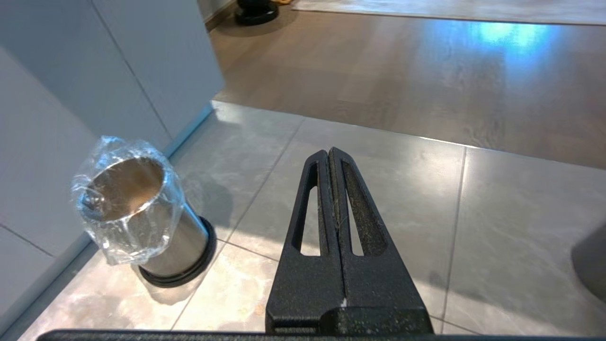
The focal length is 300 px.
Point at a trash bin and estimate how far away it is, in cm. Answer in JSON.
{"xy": [148, 231], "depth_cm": 62.9}
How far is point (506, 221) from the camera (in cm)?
80.5
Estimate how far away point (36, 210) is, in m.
0.72
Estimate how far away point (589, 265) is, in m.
0.67
